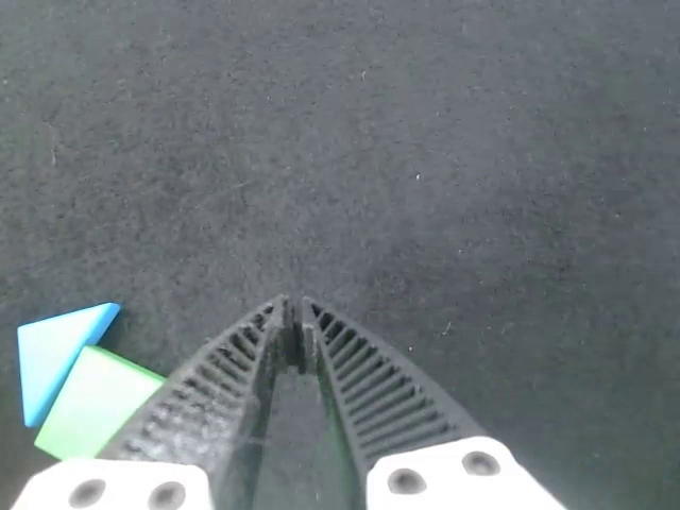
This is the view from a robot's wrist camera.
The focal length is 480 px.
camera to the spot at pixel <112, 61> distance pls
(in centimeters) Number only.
19.8
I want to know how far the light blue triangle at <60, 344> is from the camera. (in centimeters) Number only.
16.6
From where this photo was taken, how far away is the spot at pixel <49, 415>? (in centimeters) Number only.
16.2
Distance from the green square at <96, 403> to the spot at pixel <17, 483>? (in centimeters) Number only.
4.2
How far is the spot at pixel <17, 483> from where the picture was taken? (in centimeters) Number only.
16.5
